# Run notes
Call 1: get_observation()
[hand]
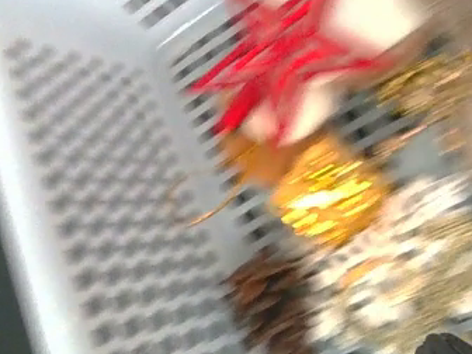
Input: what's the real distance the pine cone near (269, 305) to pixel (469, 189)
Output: 9.2cm
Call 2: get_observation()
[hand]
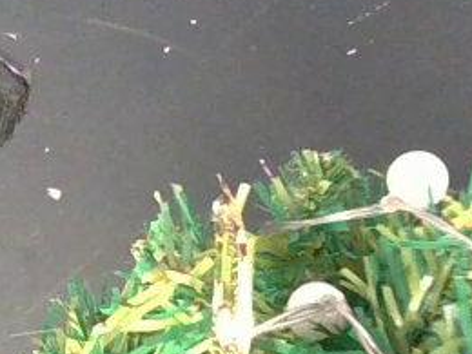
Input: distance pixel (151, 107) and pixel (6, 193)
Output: 10.0cm
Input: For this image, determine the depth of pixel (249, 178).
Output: 42.3cm
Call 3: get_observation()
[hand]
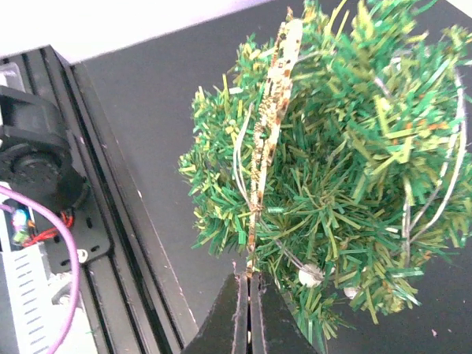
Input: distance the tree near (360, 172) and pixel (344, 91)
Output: 3.6cm
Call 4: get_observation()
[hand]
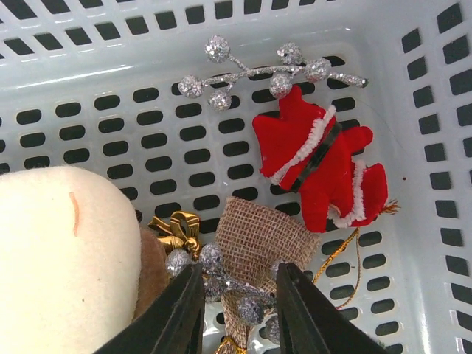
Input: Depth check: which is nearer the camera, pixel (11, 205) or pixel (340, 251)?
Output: pixel (11, 205)
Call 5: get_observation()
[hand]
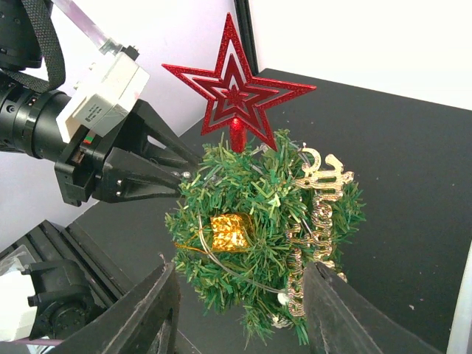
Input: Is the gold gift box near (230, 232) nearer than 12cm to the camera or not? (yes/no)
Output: no
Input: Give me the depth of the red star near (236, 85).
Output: 17.1cm
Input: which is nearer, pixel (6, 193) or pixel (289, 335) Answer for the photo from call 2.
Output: pixel (289, 335)
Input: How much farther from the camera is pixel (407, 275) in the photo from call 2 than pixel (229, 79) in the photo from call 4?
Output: 5.4cm
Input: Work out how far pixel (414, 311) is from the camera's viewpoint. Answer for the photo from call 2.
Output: 15.6cm
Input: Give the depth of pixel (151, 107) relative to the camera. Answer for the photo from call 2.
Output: 44.0cm
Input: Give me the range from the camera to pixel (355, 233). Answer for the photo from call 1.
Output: 23.3cm
